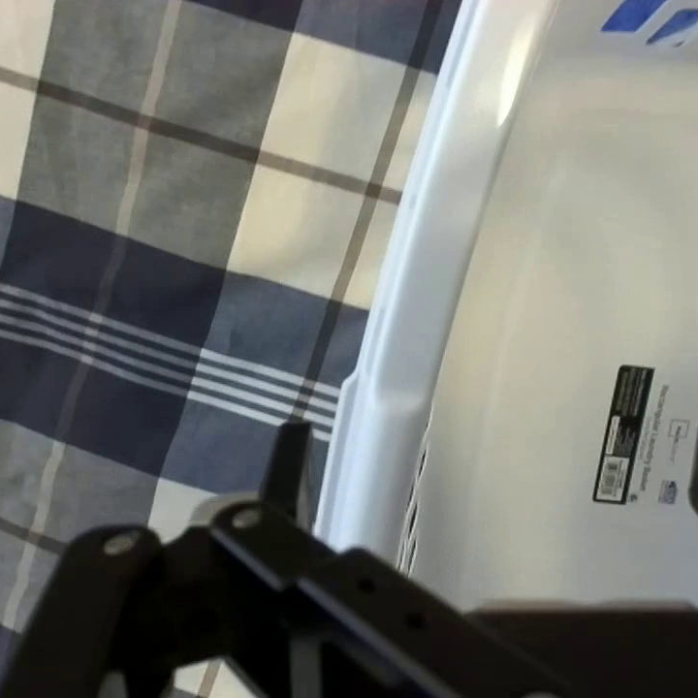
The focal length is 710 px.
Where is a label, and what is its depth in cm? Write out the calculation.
Pixel: (626, 415)
Opposite edges: (607, 503), (637, 366)
Span in the image = √((637 - 607)² + (503 - 366)²) = 140 px
True span ≈ 9.7 cm
Distance = focal length · true span / span in the image = 710 · 9.7 / 140 = 49.2 cm
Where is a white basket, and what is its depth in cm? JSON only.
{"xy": [691, 187], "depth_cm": 45.3}
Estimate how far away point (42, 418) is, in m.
0.52
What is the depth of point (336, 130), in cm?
45.7
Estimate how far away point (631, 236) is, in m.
0.46
